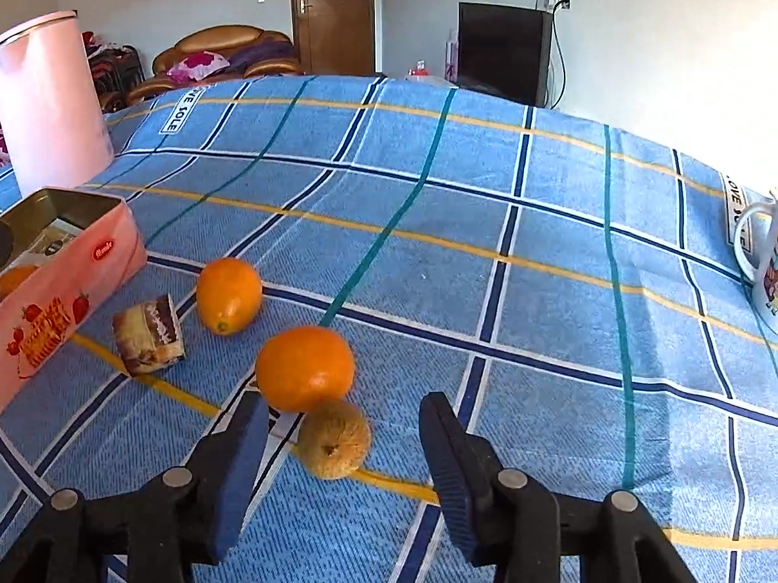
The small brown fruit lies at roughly 13 cm from the camera.
